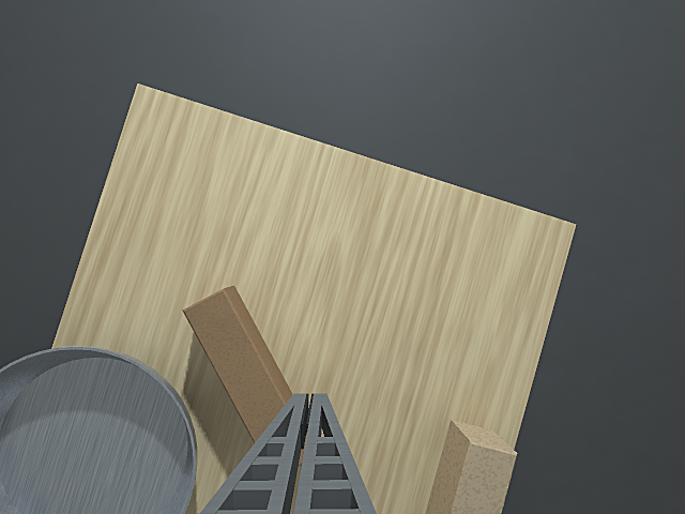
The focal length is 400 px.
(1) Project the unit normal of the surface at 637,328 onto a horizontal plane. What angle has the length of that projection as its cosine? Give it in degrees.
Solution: 90°
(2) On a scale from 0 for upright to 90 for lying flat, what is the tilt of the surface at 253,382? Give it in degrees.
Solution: 90°
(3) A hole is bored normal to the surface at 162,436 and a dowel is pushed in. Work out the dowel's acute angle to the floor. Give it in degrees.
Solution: 90°
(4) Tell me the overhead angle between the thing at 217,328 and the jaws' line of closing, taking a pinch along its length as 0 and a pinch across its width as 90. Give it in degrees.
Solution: 63°
